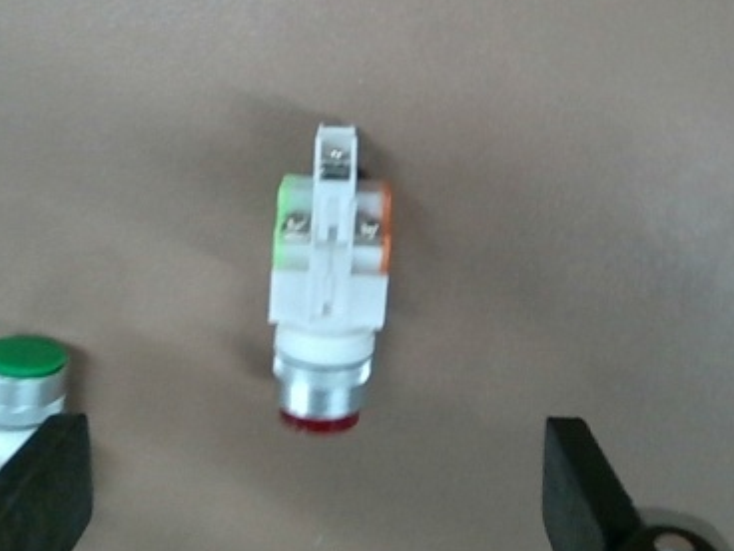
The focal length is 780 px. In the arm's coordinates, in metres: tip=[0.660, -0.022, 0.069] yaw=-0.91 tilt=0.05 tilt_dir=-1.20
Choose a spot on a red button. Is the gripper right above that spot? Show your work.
Red button: at (322, 278)
Where the gripper would land: (319, 380)
Error right in the picture ≈ 0.001 m
Error up in the picture ≈ 0.029 m
Picture right, in the arm's axes = (cos(yaw), sin(yaw)) = (cos(-0.91), sin(-0.91)) = (0.614, -0.790)
Picture up, in the arm's axes = (-sin(yaw), cos(yaw)) = (0.790, 0.614)
Move = error right × picture right + error up × picture up = 0.001 × (0.614, -0.790) + 0.029 × (0.790, 0.614) = (0.024, 0.017) m
Target = tip + move = (0.660, -0.022) + (0.024, 0.017) = (0.684, -0.005) m
Length of the move = √(0.024² + 0.017²) = 0.029 m
Lined up (within 0.02 m)? 0.029 ≥ 0.02, so no
